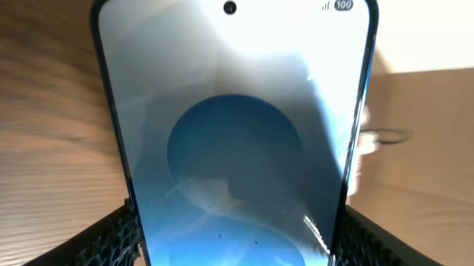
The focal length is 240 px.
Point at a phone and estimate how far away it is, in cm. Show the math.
Location: (235, 74)
Endpoints: (115, 133), (357, 133)
Size in the image = 357 - 115 = 242 px
Physical size ≈ 7.8 cm
Distance from the camera = focal length * physical size / size in the image = 240 * 7.8 / 242 = 7.7 cm
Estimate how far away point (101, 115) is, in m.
0.171
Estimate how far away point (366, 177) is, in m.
0.882
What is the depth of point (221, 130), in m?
0.078
